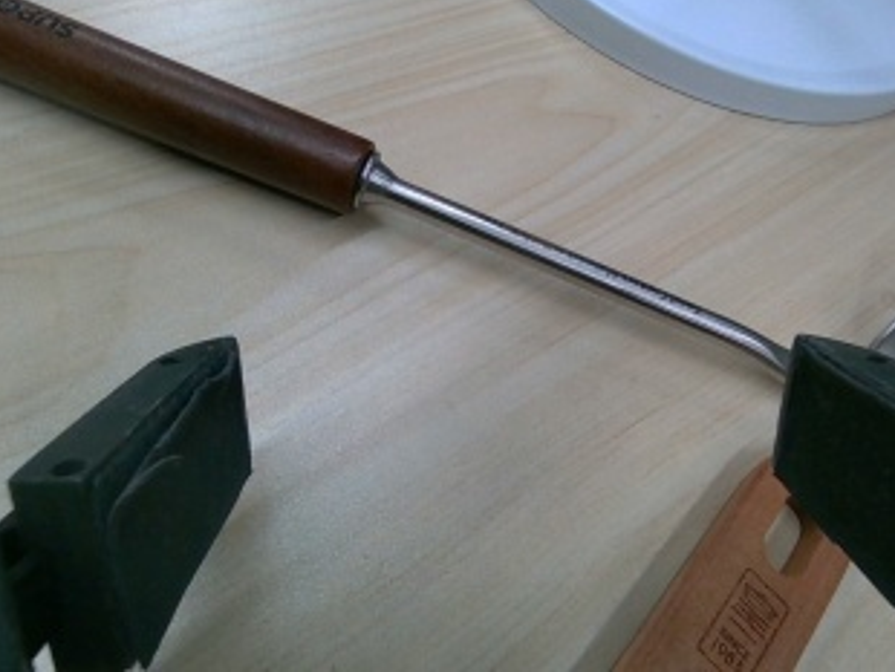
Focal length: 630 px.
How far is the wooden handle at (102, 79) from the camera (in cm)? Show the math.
Physical size ≈ 1.6 cm
Edges: (89, 112), (117, 42)
Apparent size = √((117 - 89)² + (112 - 42)²) = 75 px
Depth = focal length × physical size / apparent size = 630 × 1.6 / 75 = 13.4 cm
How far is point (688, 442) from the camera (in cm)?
14.3
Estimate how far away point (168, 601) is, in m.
0.072
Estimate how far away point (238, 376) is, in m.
0.091
